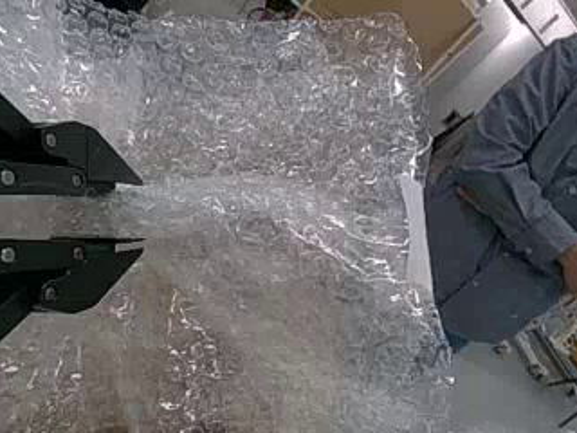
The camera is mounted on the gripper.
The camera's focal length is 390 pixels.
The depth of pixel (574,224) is twenty-eight inches.
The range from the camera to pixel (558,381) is one hundred forty-eight inches.
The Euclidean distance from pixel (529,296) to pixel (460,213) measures nine inches.
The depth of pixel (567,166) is twenty-seven inches.
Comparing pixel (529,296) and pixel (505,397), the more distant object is pixel (505,397).
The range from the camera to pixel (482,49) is one hundred sixty-one inches.
